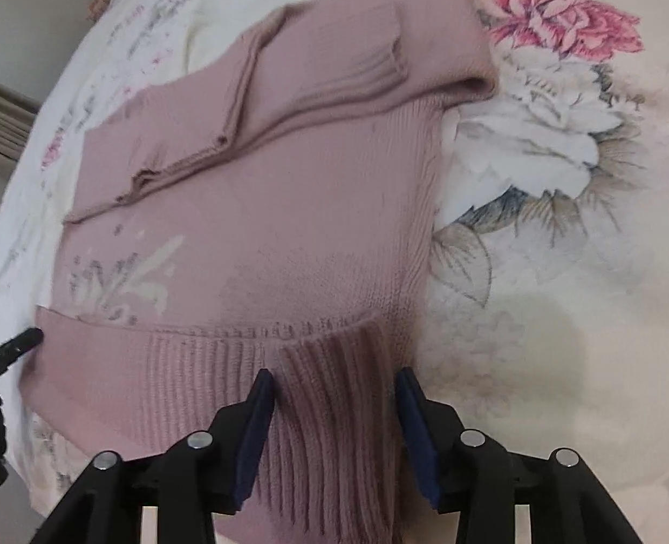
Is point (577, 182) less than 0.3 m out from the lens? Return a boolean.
true
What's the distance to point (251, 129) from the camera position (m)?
Around 0.212 m.
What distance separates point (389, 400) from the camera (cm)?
Its depth is about 11.7 cm.
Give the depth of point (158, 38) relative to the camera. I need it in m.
It's roughly 0.403 m from the lens.
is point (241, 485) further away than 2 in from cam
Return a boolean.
true
